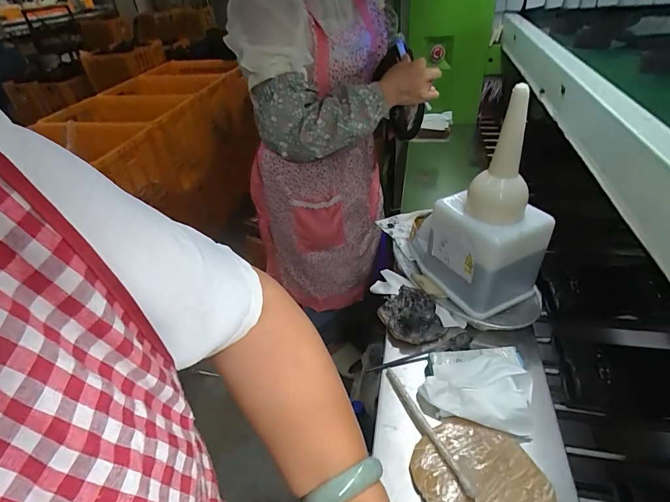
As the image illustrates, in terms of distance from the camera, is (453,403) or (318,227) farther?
(318,227)

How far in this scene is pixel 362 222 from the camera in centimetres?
107.6

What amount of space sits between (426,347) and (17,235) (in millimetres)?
574

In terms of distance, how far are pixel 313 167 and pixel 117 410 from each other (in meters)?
0.80

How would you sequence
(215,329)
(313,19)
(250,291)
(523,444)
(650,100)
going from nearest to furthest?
(215,329), (250,291), (523,444), (650,100), (313,19)

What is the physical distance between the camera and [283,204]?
3.229 feet

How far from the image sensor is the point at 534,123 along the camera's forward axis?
962mm

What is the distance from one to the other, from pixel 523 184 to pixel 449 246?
15.3cm

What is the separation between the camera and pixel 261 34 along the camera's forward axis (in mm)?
691

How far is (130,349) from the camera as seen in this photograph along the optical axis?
0.19m

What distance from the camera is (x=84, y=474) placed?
0.16 meters

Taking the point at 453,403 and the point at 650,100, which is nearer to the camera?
the point at 453,403

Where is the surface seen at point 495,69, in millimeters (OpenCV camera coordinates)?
(608, -688, 1454)

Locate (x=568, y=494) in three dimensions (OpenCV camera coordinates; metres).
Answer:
(0.282, 0.295, 0.464)

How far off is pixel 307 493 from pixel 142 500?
14.6cm

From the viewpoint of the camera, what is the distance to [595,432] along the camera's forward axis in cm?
55.4

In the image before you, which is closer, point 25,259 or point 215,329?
point 25,259

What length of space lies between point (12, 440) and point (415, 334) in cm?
54.8

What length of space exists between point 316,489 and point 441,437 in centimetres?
28.0

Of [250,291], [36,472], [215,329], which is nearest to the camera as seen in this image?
[36,472]

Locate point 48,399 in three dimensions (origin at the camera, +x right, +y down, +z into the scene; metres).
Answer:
(-0.113, 0.058, 0.151)

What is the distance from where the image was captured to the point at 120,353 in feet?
0.61

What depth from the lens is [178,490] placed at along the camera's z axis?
0.20 m
